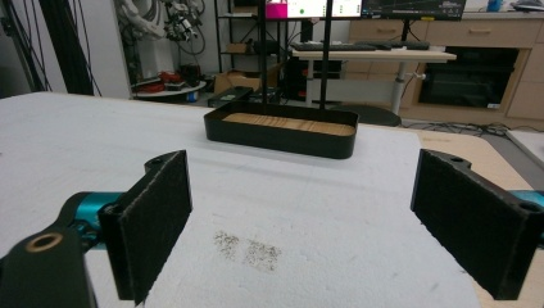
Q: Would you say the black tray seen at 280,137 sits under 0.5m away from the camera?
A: Yes
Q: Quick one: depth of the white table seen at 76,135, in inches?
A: 15.3in
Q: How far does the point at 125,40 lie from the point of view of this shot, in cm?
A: 262.9cm
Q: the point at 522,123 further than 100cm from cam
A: Yes
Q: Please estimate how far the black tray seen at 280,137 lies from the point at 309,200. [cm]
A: 10.9cm
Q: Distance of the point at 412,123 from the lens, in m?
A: 2.347m
